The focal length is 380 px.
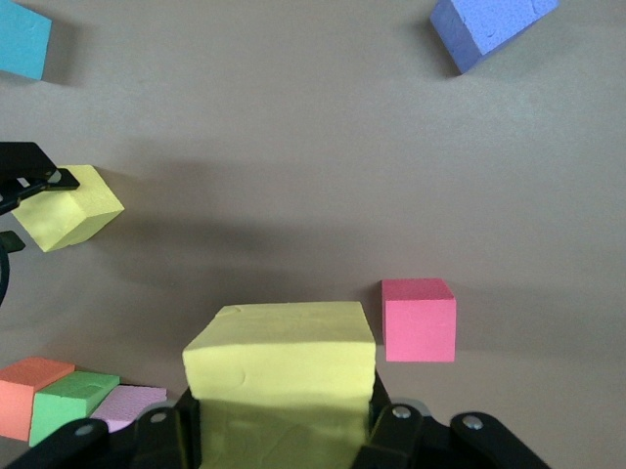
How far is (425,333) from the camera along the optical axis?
331 millimetres

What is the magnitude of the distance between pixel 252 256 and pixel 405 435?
1.027ft

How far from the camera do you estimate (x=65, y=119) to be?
0.40 meters

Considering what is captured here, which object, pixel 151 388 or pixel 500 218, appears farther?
pixel 151 388

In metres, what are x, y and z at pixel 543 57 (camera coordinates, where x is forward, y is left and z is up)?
(0.330, -0.201, 0.158)

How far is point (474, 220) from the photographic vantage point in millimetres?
364

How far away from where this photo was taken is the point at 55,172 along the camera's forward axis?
0.33 m

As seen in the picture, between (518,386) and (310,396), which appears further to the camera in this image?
(518,386)

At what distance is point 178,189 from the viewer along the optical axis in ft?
1.30

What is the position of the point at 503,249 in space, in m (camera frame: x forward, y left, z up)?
(0.366, -0.183, -0.013)

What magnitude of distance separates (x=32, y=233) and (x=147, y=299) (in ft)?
0.42

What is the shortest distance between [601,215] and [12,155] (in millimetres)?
506

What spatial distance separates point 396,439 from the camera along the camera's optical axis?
0.10 meters

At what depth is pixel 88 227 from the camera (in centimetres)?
38.0

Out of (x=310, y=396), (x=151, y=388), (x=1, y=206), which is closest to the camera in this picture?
(x=310, y=396)

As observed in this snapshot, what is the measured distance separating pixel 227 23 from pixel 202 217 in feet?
0.62

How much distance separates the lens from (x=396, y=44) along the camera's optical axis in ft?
1.12

